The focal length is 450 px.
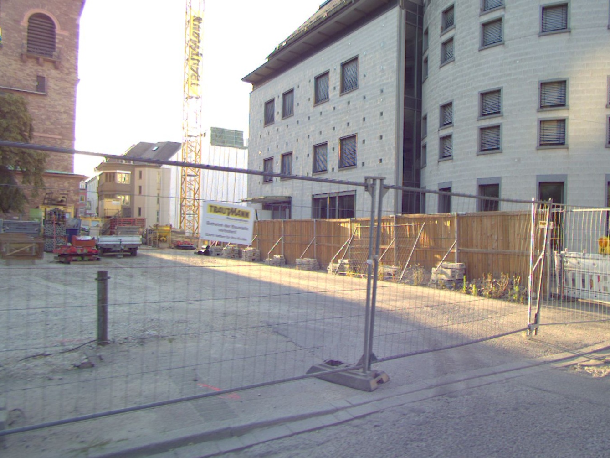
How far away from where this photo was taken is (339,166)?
22.1m

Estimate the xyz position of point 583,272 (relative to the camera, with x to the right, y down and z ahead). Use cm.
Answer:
(606, 89, 982)

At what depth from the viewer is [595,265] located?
9647 millimetres

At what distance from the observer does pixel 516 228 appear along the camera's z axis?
36.2ft

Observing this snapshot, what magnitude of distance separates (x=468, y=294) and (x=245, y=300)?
16.9ft

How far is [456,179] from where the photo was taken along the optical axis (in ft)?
55.0

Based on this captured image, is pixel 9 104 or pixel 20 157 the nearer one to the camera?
pixel 9 104

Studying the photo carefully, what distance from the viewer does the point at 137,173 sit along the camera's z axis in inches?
3128

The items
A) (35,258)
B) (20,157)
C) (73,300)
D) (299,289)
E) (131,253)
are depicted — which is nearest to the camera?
(73,300)

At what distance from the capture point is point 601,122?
1434 cm

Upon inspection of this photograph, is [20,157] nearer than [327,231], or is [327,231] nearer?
[327,231]

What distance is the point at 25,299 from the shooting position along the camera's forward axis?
8.27 metres

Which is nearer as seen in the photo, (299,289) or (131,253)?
(299,289)

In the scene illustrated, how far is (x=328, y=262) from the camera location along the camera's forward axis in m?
16.6

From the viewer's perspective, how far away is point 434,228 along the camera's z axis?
43.1 feet

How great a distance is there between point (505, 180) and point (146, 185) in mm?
73016

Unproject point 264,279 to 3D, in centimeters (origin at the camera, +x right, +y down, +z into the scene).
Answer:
(-102, 125, 1148)

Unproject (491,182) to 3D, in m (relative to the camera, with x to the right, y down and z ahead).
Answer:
(6.62, -1.59, 16.00)

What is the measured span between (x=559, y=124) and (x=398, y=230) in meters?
6.30

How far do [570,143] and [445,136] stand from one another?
440 centimetres

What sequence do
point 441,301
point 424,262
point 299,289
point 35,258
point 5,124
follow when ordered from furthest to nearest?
point 5,124
point 35,258
point 424,262
point 299,289
point 441,301

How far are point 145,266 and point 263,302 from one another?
779cm

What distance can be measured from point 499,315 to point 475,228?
447 centimetres
